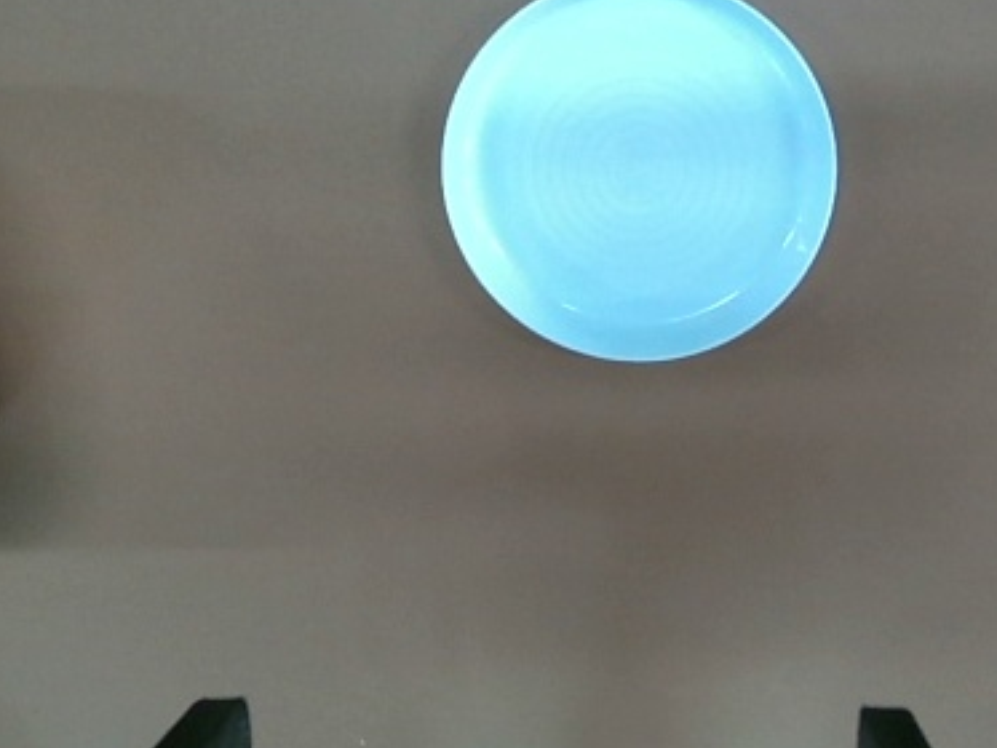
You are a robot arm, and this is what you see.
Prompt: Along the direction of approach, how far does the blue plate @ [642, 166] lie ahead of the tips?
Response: 348 mm

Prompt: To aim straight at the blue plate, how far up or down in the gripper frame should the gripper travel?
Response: 110 mm up

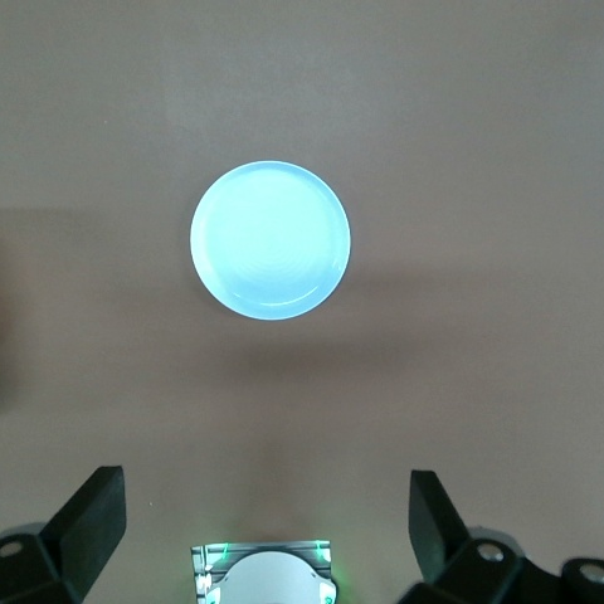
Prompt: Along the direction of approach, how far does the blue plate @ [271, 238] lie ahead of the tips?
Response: 426 mm

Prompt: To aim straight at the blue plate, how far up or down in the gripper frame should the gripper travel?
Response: 89 mm up

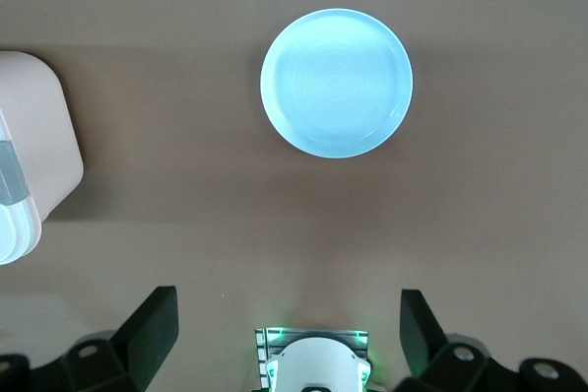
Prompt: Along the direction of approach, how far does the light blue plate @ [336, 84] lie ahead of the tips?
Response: 328 mm

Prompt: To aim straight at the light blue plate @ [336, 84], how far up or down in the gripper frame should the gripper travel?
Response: 116 mm up

